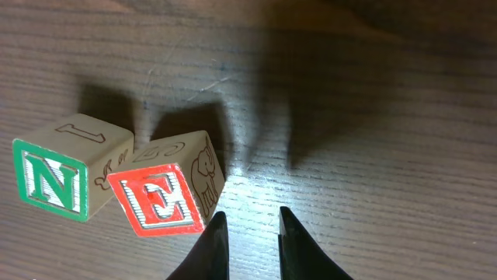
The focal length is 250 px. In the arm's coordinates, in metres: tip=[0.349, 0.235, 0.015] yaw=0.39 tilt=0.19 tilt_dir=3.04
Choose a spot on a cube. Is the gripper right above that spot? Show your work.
Cube: at (67, 155)
Spot straight below the gripper: (254, 195)
Gap right in the image ≈ -0.063 m
Gap up in the image ≈ 0.028 m
Image right, in the arm's axes = (cos(yaw), sin(yaw)) = (cos(0.39), sin(0.39)) = (0.925, 0.380)
Image up, in the arm's axes = (-sin(yaw), cos(yaw)) = (-0.380, 0.925)
Move = gap right × image right + gap up × image up = -0.063 × (0.925, 0.380) + 0.028 × (-0.380, 0.925) = (-0.069, 0.002) m
Target = tip + move = (0.349, 0.235) + (-0.069, 0.002) = (0.280, 0.237) m
Length of the move = √((-0.069)² + 0.002²) = 0.069 m
Lined up (within 0.02 m)? 0.069 ≥ 0.02, so no
